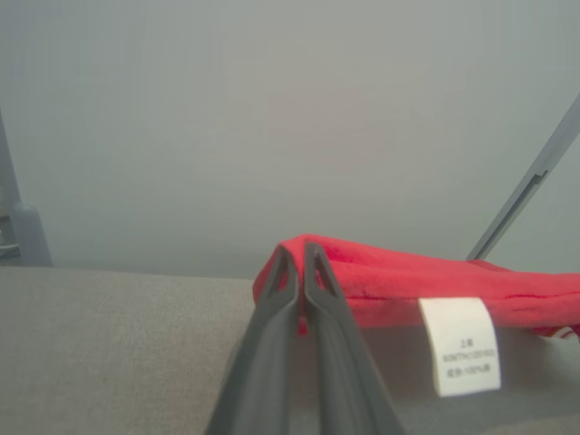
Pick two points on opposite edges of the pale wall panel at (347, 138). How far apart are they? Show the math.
Real size ~ 92.2 cm
Opposite edges: (7, 138), (546, 138)
Apparent size = 546 - 7 = 539 px
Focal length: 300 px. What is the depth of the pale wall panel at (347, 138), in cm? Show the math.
Depth = focal length * real size / apparent size = 300 * 92.2 / 539 = 51.3 cm
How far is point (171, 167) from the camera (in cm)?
48.0
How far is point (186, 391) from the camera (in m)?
0.210
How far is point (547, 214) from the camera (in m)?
0.698
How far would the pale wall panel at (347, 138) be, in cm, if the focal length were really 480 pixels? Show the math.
Depth = focal length * real size / apparent size = 480 * 92.2 / 539 = 82.1 cm
